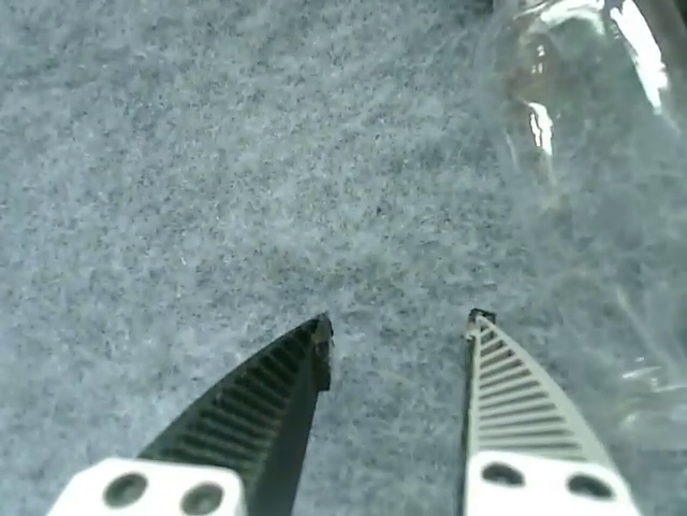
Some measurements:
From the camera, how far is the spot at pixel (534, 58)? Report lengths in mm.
Depth: 128 mm.

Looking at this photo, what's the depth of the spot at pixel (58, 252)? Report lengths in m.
Around 0.162 m.

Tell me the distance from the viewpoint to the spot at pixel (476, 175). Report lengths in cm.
I'd estimate 12.9 cm.

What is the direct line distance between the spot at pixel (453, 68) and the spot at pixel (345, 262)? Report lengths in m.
I get 0.061 m.

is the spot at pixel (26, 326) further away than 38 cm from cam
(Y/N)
N

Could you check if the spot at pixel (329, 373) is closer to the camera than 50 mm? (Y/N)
N

